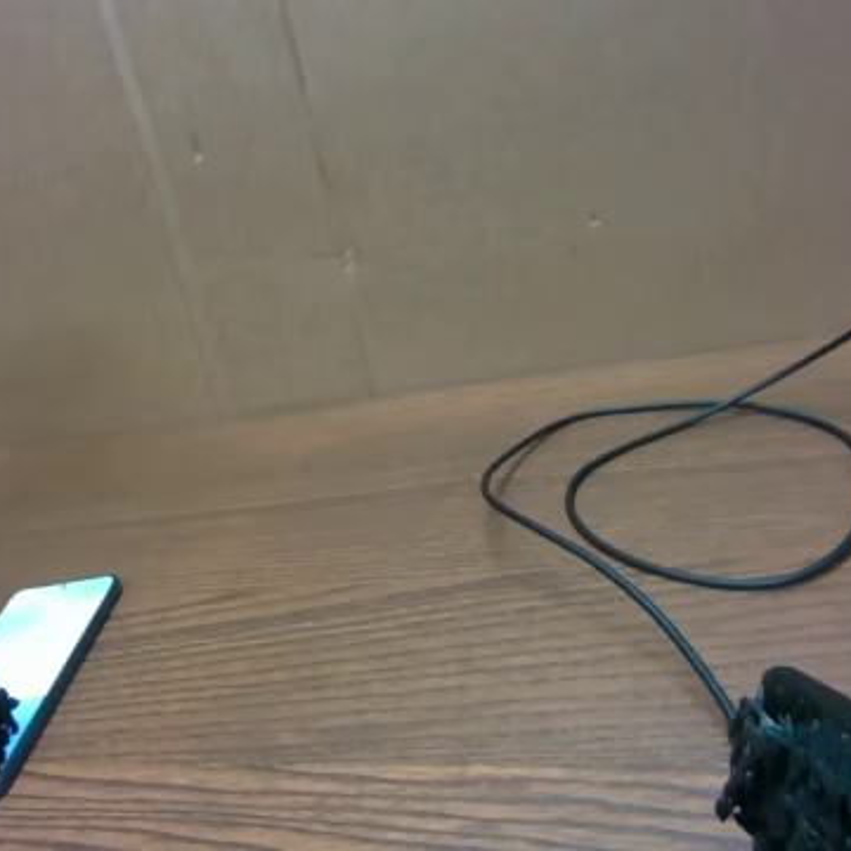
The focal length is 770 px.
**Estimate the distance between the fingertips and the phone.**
15.7 inches

